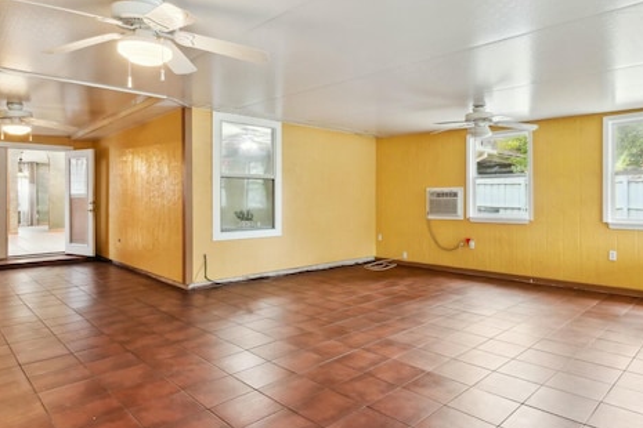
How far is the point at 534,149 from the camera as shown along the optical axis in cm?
565

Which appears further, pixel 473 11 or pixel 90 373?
pixel 90 373

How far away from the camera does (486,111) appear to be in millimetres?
5098

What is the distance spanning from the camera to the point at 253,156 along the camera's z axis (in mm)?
6143

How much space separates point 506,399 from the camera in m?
2.44

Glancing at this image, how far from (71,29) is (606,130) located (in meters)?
5.73

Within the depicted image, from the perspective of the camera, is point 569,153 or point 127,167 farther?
point 127,167

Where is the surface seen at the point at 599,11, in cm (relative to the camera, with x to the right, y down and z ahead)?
(172, -125, 239)

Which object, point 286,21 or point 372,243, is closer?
point 286,21

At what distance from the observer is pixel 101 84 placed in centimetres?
440

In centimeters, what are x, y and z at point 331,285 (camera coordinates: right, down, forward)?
(15, 97, 569)

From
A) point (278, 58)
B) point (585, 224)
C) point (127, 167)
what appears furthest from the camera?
point (127, 167)

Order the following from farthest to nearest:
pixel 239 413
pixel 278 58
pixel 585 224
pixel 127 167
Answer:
pixel 127 167
pixel 585 224
pixel 278 58
pixel 239 413

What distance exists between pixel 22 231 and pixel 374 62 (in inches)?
530

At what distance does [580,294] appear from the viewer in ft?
16.3

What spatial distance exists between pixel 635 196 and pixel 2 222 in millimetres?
10074

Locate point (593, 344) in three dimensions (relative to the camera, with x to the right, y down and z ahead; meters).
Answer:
(2.26, 1.08, 3.28)

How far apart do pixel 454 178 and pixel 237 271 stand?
367 cm

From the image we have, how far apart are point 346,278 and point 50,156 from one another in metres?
11.2

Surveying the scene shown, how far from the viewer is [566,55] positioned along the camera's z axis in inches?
124

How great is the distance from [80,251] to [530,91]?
26.4 feet

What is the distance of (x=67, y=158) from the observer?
8.33 m

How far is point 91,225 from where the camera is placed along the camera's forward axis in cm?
811
